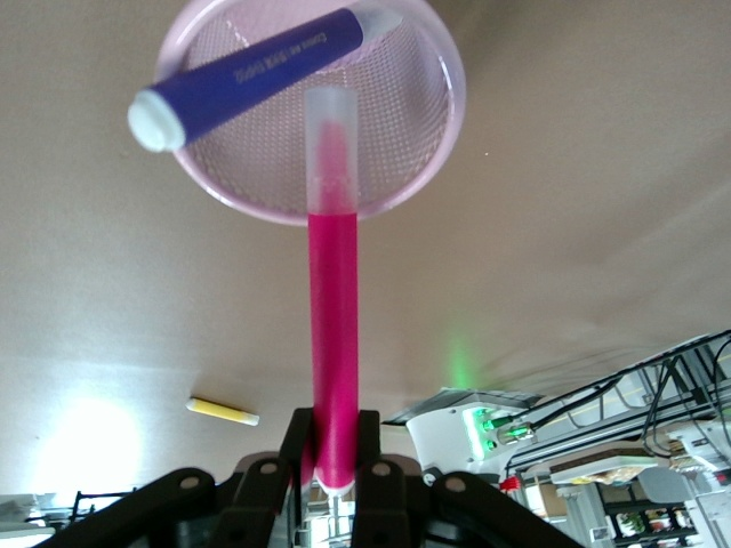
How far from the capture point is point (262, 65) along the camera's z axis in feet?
0.379

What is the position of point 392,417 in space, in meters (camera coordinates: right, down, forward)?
(0.042, 0.246, 0.766)

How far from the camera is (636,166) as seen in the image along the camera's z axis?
302mm

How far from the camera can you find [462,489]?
0.107m

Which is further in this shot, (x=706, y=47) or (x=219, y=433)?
(x=219, y=433)

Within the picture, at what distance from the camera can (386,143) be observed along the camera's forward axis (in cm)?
14.3

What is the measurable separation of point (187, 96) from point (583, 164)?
270mm

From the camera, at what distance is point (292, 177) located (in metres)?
0.170

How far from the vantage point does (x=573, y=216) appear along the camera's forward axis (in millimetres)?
342

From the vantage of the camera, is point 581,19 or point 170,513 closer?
point 170,513

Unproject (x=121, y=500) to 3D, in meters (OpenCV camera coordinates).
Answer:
(-0.058, 0.053, 0.103)

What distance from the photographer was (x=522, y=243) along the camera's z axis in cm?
36.6

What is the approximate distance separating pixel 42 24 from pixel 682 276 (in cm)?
54.0

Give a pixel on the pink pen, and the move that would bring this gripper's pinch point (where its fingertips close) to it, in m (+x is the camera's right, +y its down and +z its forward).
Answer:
(335, 308), offset (0.001, -0.050, -0.030)

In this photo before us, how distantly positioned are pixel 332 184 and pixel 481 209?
217 mm

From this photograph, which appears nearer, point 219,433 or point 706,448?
point 219,433

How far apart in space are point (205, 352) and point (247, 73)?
0.411 m

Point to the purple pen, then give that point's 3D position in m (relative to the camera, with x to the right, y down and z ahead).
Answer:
(257, 67), at (-0.029, -0.054, 0.115)

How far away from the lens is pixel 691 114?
0.269 metres
